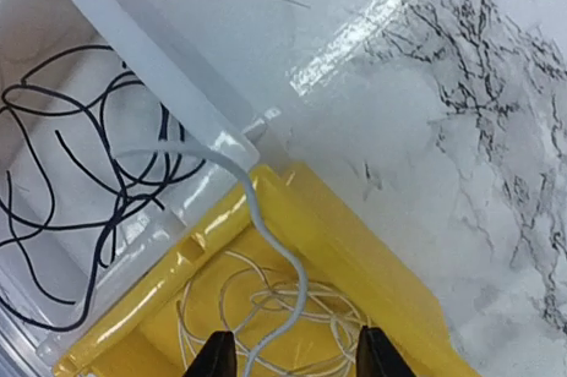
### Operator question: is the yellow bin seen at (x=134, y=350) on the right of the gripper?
nope

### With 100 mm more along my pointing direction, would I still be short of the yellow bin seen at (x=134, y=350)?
nope

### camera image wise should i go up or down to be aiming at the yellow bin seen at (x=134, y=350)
down

